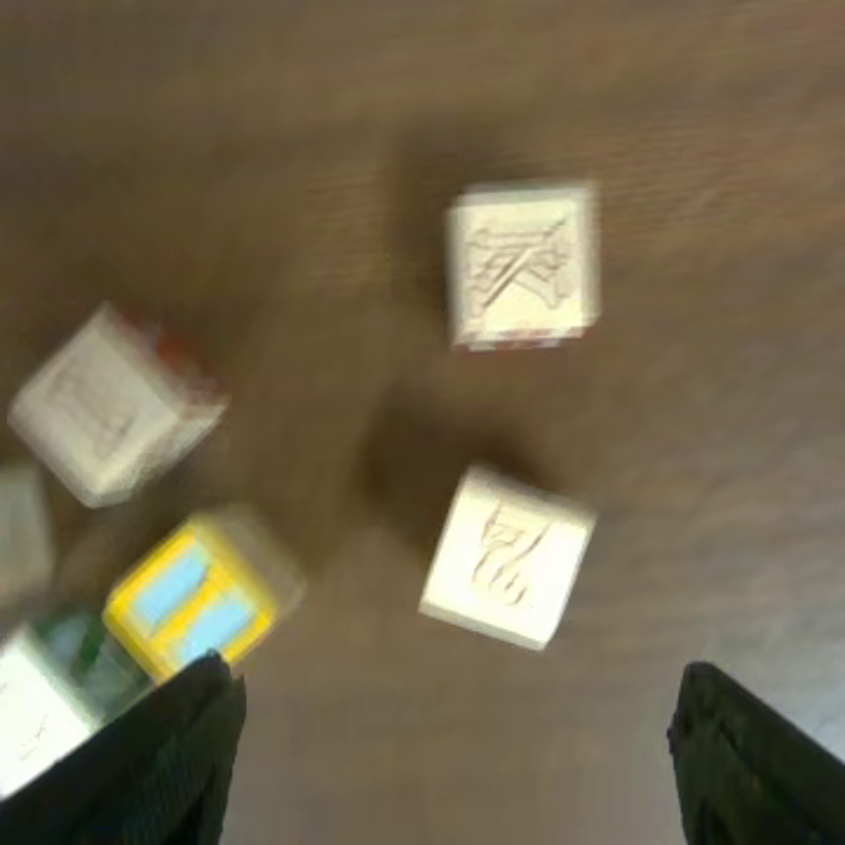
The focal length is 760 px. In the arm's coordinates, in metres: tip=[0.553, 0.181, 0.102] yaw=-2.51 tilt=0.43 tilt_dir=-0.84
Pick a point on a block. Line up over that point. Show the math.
Block: pixel (517, 531)
Going straight down, the gripper lands at: (467, 577)
Error right in the image ≈ 0.011 m
Error up in the image ≈ 0.010 m
Image right, in the arm's axes = (cos(yaw), sin(yaw)) = (cos(-2.51), sin(-2.51)) = (-0.807, -0.590)
Image up, in the arm's axes = (-sin(yaw), cos(yaw)) = (0.590, -0.807)
Move = error right × image right + error up × image up = 0.011 × (-0.807, -0.590) + 0.010 × (0.590, -0.807) = (-0.003, -0.015) m
Goal = tip + move = (0.553, 0.181) + (-0.003, -0.015) = (0.550, 0.166) m
Distance to move = √((-0.003)² + (-0.015)²) = 0.015 m
Lined up before moving (within 0.02 m)? 0.015 < 0.02, so yes
